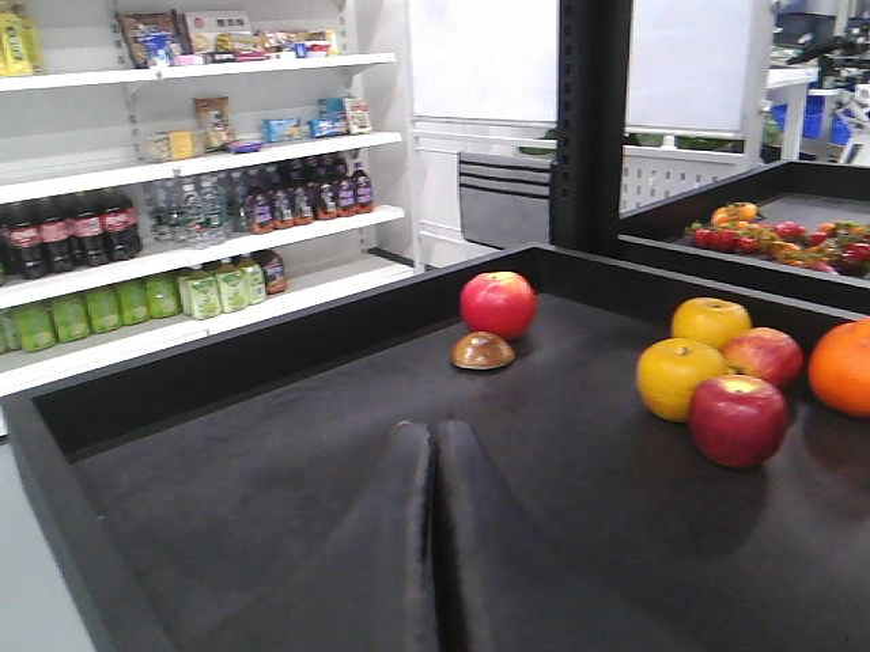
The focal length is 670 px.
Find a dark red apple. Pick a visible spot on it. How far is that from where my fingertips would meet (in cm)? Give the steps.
Where the fingertips would meet: at (432, 471), depth: about 12.0 cm
Dark red apple: at (737, 420), depth: about 56.3 cm
Forward = object depth - fingertip depth = 56.3 - 12.0 = 44.3 cm
Right of the fingertips: about 25.4 cm
Down from the fingertips: about 6.7 cm
Straight-line distance = sqrt(forward^2 + right^2 + down^2) = sqrt(44.3^2 + 25.4^2 + 6.7^2) = 51.5 cm
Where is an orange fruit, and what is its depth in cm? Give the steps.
Location: (843, 368)
Opposite edges: (838, 325), (838, 410)
Apparent size = 410 - 325 = 85 px
Actual size: about 8.2 cm
Depth = focal length * actual size / apparent size = 670 * 8.2 / 85 = 64.6 cm
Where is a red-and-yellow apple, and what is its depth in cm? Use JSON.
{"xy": [768, 353], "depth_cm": 67.7}
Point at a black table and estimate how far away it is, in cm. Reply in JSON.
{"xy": [273, 504], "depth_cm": 57.6}
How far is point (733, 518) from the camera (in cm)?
52.9
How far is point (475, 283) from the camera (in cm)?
85.0
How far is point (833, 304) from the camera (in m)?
0.814
